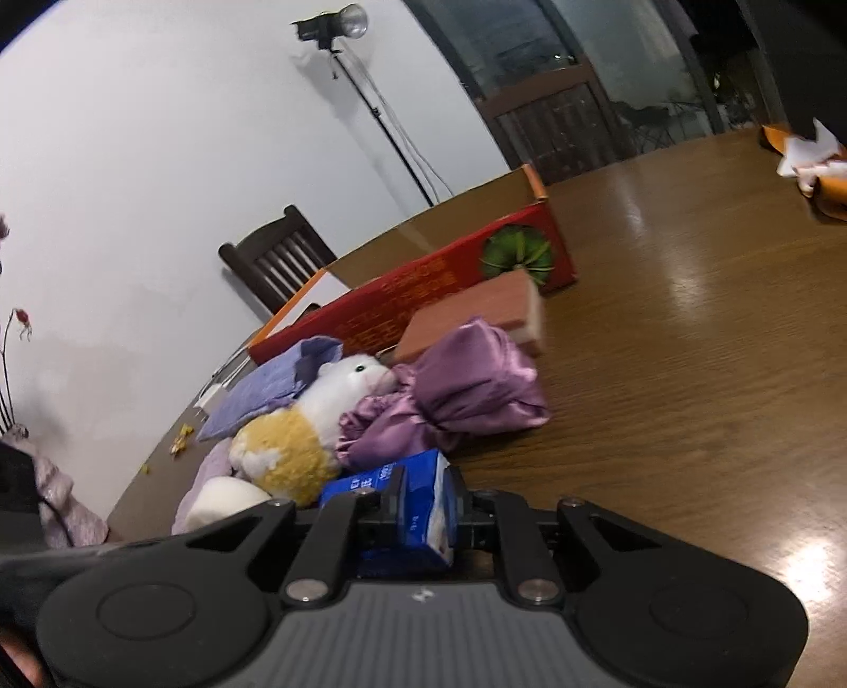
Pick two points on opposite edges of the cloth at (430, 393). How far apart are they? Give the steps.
True span ≈ 5.3 cm
Opposite edges: (420, 356), (447, 451)
Apparent span = √((447 - 420)² + (451 - 356)²) = 99 px
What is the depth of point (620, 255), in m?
0.278
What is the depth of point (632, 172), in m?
0.427
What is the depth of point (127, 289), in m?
0.657
